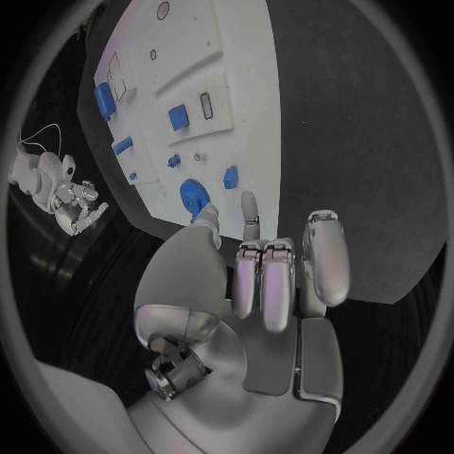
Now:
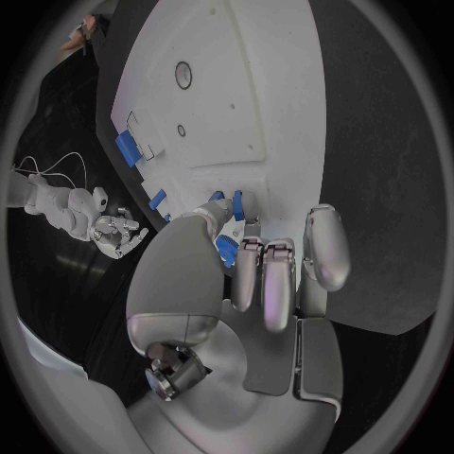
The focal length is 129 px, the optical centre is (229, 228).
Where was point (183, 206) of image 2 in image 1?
[149, 155]
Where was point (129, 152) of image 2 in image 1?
[104, 103]
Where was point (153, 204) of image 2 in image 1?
[118, 149]
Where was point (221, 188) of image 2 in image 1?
[183, 99]
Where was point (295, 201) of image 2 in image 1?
[255, 87]
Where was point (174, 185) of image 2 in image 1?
[141, 131]
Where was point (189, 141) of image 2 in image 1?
[158, 62]
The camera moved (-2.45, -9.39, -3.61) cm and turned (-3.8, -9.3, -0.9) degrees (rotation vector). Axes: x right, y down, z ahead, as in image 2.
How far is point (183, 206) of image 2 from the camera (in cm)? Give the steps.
In image 1: (149, 155)
Lens distortion: too large to triangulate
Depth ~ 25.9 cm
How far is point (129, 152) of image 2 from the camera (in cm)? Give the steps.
In image 1: (104, 103)
Lens distortion: too large to triangulate
Depth ~ 19.5 cm
